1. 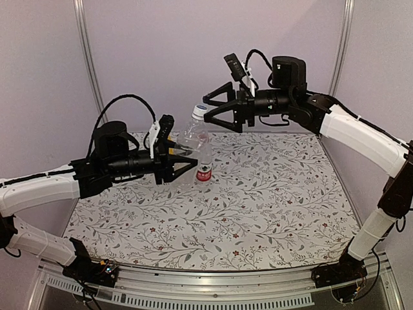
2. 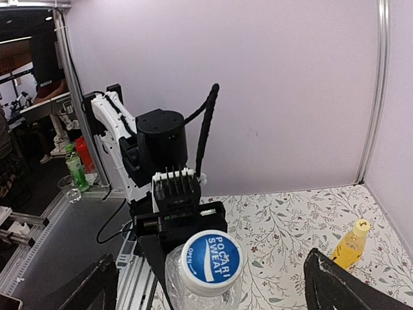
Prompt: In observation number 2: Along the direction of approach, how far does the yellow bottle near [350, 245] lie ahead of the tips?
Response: ~6 in

